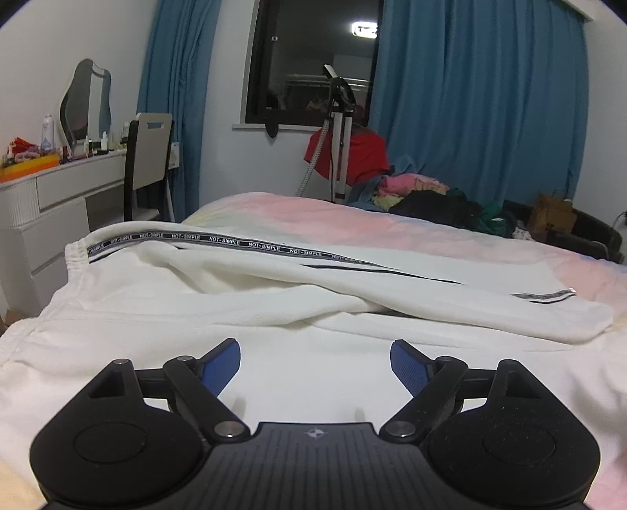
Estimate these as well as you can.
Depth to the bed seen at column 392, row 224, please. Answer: About 0.71 metres from the camera.
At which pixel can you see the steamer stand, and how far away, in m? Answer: column 339, row 130, 1.17 metres
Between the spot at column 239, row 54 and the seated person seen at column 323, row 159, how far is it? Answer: I can't spot any seated person.
